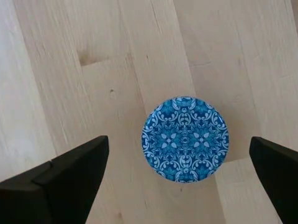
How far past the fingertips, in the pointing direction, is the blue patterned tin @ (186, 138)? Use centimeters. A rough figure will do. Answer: 3 cm
